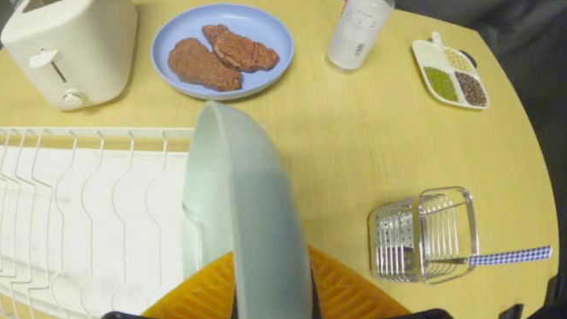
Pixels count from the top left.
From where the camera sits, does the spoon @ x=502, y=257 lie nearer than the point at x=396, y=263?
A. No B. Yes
B.
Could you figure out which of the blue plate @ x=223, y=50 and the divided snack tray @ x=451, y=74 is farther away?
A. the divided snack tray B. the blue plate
A.
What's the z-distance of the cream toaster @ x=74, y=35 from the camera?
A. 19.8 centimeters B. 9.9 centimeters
A.
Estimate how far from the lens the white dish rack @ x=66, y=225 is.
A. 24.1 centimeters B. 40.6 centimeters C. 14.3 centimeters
A.
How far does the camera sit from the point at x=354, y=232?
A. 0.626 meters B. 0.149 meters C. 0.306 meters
C.
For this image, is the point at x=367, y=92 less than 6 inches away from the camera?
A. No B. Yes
A.
